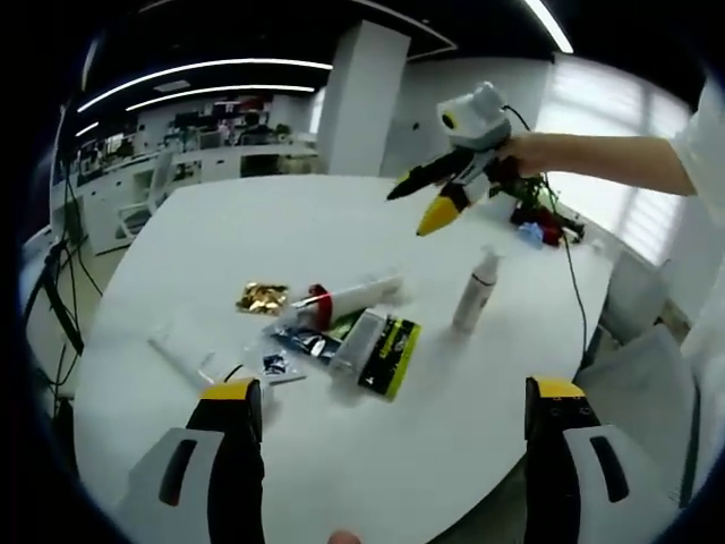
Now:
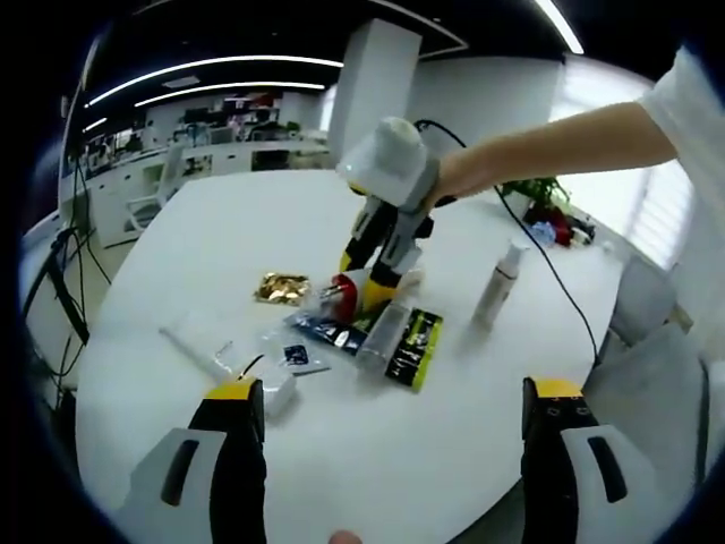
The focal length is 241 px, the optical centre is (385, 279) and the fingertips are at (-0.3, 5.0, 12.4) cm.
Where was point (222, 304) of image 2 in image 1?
[206, 315]
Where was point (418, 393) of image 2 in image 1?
[392, 401]
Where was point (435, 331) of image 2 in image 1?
[412, 338]
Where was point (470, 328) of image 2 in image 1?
[448, 334]
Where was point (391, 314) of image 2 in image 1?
[365, 323]
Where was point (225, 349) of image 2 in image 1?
[208, 360]
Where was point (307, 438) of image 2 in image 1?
[285, 443]
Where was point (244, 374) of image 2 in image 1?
[224, 383]
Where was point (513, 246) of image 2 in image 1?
[490, 253]
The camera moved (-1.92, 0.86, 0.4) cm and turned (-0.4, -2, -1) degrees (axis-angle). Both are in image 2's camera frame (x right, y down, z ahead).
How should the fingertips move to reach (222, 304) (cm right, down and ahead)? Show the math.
Match in image 1: (206, 315)
Lens distortion: too large to triangulate
Depth by eye ~ 24.5 cm
Right of the camera ~ -20.0 cm
Down from the camera ~ 3.0 cm
Offset = (right, down, depth) - fingertips = (-20.0, 3.0, 24.5) - (-0.3, 5.0, 12.4) = (-19.7, -2.0, 12.1) cm
Would the fingertips close on that exact spot? no
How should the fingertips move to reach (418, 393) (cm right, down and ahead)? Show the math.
Match in image 1: (392, 401)
Lens distortion: too large to triangulate
Depth by eye ~ 20.9 cm
Right of the camera ~ 3.1 cm
Down from the camera ~ 10.8 cm
Offset = (right, down, depth) - fingertips = (3.1, 10.8, 20.9) - (-0.3, 5.0, 12.4) = (3.4, 5.8, 8.5) cm
Would the fingertips close on that exact spot? no
